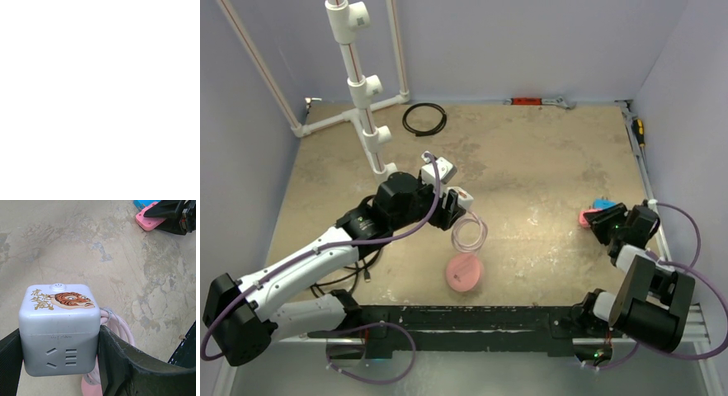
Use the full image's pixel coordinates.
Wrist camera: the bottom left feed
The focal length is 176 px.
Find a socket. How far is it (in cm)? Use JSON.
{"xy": [60, 318], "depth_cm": 11.3}
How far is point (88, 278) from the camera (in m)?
0.38
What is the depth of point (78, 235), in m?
0.41
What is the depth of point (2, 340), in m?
0.11
